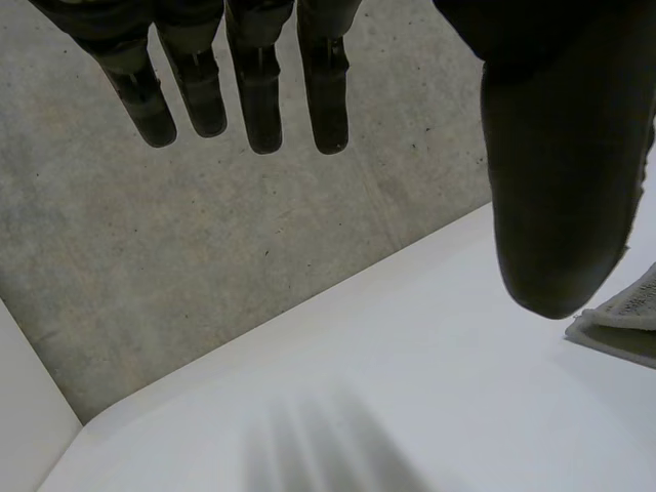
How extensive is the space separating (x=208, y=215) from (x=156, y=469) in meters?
0.378

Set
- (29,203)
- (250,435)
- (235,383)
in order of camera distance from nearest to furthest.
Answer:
(250,435) < (235,383) < (29,203)

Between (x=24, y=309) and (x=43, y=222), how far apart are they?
0.418ft

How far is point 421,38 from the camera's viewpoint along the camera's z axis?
68.7 centimetres

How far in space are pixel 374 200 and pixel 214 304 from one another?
1.030 ft

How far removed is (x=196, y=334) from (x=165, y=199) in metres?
0.215

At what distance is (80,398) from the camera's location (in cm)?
59.7

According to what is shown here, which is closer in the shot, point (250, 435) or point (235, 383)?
point (250, 435)

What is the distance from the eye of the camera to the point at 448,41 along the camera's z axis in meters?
0.700

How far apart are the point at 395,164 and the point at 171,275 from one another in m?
0.408

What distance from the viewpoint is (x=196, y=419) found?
39.0 centimetres

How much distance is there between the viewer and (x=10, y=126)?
1.817 ft

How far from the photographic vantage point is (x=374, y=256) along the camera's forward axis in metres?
0.693

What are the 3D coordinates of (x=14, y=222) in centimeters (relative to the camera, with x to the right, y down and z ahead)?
(-44.4, -3.7, 56.3)

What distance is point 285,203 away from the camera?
65.1 cm

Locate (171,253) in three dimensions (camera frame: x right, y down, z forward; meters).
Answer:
(-0.241, 0.007, 0.614)

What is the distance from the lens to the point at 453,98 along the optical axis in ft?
2.327

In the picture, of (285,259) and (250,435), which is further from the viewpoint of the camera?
(285,259)

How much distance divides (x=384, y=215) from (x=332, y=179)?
0.110m

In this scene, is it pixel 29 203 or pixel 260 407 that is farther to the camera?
pixel 29 203

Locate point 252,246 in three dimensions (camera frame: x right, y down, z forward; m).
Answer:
(-0.122, -0.005, 0.643)

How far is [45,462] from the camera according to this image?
0.481m

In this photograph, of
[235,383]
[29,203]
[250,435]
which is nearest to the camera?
[250,435]
